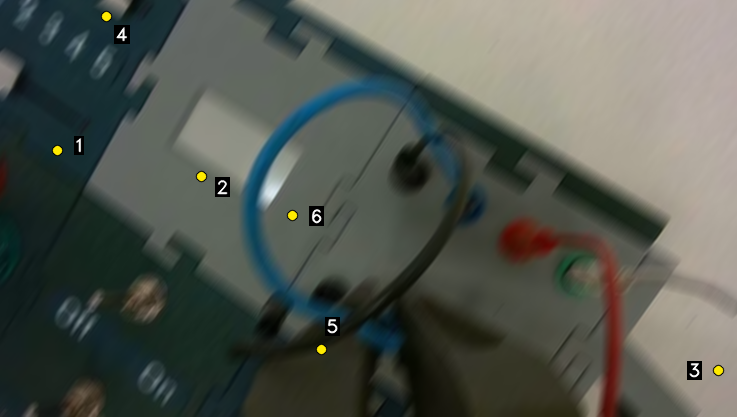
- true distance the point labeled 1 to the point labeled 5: 16.8 centimeters
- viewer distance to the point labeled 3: 22.5 centimeters
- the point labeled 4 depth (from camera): 18.4 centimeters
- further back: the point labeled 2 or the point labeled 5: The point labeled 2
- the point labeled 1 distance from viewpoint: 18.7 centimeters
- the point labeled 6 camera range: 17.1 centimeters
